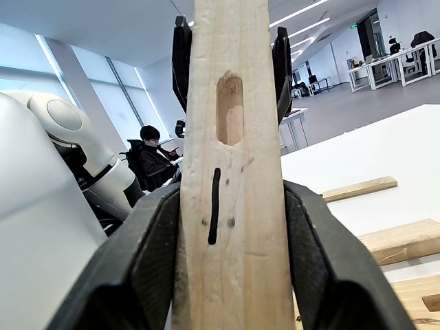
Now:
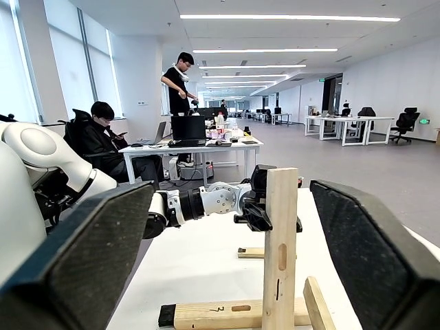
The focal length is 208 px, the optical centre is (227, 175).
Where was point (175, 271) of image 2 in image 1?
hidden
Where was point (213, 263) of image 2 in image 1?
hidden
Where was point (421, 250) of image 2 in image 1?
on the gripper
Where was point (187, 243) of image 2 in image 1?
hidden
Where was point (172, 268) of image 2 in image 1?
hidden
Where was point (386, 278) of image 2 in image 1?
on the gripper
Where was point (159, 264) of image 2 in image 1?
hidden
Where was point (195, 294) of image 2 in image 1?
hidden
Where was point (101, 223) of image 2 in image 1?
on the gripper
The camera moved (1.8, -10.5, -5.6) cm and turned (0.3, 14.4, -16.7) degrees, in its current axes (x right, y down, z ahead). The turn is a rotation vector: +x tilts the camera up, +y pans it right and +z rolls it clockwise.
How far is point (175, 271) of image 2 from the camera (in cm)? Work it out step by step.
In image 1: hidden, so can't triangulate
Depth ≈ 45.8 cm
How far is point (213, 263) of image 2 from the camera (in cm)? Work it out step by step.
In image 1: hidden, so can't triangulate
Depth ≈ 47.6 cm
